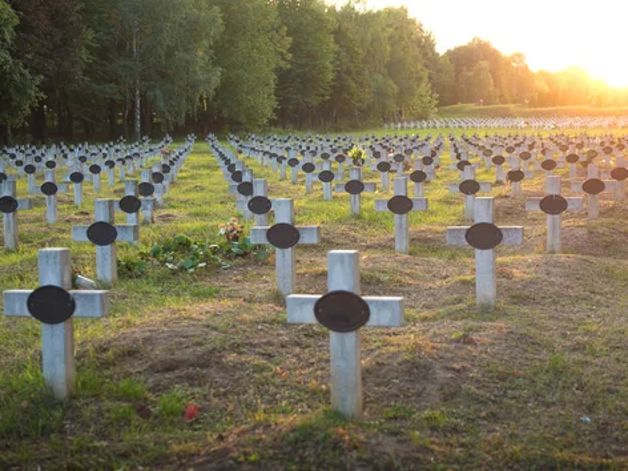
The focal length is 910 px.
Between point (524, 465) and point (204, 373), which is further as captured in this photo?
point (204, 373)

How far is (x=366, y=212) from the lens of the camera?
1492 centimetres

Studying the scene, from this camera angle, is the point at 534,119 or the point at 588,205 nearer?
the point at 588,205

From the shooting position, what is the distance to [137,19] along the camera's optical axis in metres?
47.6

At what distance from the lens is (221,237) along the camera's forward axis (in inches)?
435

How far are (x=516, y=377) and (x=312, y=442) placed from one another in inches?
69.8

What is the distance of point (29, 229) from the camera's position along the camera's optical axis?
535 inches

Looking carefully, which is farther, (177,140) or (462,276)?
(177,140)

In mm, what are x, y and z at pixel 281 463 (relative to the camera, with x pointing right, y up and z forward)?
(-158, -1108, 4442)

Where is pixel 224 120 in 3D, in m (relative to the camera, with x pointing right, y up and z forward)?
(-6.34, 8.13, 64.73)

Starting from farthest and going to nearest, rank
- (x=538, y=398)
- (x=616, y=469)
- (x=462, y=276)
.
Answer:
(x=462, y=276), (x=538, y=398), (x=616, y=469)

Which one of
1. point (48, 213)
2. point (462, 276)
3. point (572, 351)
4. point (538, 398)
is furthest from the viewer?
point (48, 213)

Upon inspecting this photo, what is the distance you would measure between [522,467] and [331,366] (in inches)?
44.1

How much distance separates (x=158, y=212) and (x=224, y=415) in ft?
35.9

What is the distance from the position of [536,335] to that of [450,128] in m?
67.0

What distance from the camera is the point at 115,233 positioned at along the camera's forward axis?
8608 mm

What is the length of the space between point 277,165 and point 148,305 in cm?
1776

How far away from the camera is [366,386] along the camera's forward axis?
5.54 m

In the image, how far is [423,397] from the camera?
536 centimetres

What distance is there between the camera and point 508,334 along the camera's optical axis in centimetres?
680

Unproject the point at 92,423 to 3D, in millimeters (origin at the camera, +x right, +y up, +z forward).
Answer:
(-1233, -1048, 5116)

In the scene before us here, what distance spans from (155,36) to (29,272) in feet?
131

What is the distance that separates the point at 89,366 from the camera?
19.6 feet
